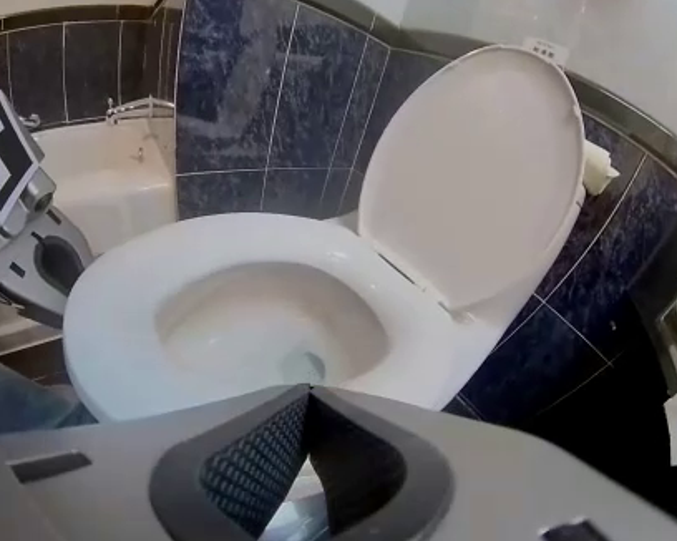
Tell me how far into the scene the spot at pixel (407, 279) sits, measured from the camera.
Approximately 43 cm.
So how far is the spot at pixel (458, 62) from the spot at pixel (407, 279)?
Best guess: 40 cm.
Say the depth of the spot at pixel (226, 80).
40 cm from the camera.
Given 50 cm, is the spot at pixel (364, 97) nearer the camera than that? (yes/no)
No.
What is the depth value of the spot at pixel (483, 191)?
It's 37 cm away.
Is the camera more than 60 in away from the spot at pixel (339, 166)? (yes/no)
No.
